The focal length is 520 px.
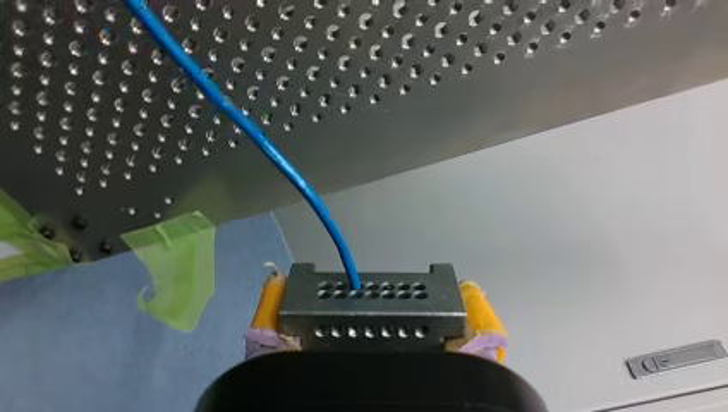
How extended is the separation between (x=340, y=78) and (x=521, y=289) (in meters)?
0.488

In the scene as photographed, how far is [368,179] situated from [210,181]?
0.375ft

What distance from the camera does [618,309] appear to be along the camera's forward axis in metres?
0.717

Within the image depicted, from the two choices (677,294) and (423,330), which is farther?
(677,294)

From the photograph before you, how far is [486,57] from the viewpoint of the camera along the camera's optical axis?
0.318 meters

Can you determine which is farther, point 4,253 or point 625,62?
point 4,253

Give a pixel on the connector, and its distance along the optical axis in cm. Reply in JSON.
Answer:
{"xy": [370, 308], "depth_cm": 11.2}

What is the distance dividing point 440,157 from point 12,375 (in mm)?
532

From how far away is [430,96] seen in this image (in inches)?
13.20

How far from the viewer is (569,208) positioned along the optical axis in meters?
0.681

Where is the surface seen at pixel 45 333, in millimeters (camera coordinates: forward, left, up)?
(563, 348, -123)

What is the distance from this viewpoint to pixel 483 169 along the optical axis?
0.668 meters

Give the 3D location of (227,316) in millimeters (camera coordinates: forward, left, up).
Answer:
(593, 159, -110)

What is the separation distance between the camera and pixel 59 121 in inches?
12.95

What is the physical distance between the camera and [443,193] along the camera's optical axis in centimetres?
68.5

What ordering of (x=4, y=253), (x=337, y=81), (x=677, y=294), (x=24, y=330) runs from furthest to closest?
(x=677, y=294) → (x=24, y=330) → (x=4, y=253) → (x=337, y=81)

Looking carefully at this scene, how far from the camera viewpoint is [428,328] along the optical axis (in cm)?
11.3

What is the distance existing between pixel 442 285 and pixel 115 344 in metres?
0.560
